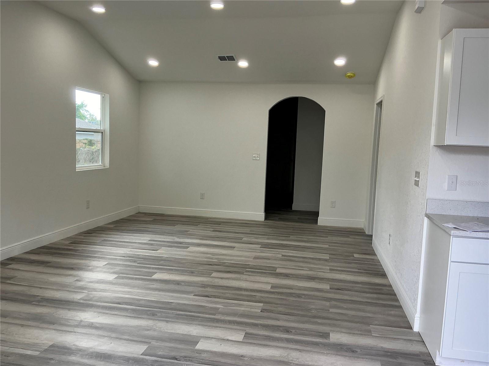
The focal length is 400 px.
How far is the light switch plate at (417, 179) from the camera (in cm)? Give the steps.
Edges: (417, 171), (416, 186)
Real size ≈ 12.6 cm
Apparent size = √((417 − 416)² + (186 − 171)²) = 15 px
Distance from the camera = focal length × real size / apparent size = 400 × 12.6 / 15 = 336.0 cm
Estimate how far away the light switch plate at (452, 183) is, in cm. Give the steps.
Edges: (452, 175), (451, 190)
Real size ≈ 11.7 cm
Apparent size = √((452 − 451)² + (190 − 175)²) = 15 px
Distance from the camera = focal length × real size / apparent size = 400 × 11.7 / 15 = 312.0 cm
